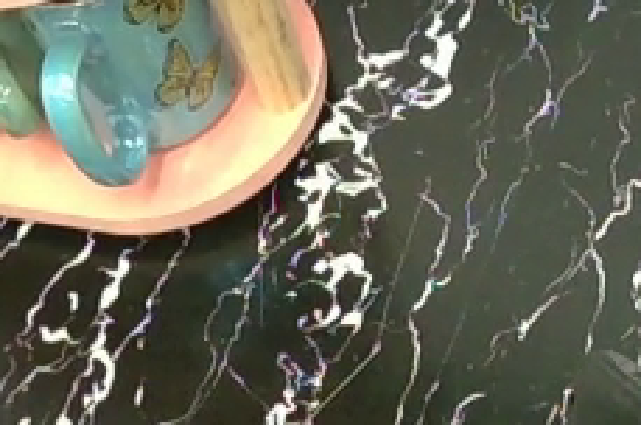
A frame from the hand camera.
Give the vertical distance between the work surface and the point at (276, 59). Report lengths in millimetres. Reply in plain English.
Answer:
Its height is 65mm.
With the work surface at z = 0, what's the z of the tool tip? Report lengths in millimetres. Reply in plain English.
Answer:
I'd estimate 323mm.
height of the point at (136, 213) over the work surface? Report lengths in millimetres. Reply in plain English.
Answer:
It's 27mm up.
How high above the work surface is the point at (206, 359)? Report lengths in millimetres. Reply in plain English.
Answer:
It's 0mm up.
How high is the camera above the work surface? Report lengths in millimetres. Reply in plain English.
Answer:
The camera is at 455mm.
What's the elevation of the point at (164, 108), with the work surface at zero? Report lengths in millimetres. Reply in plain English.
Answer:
Its height is 64mm.
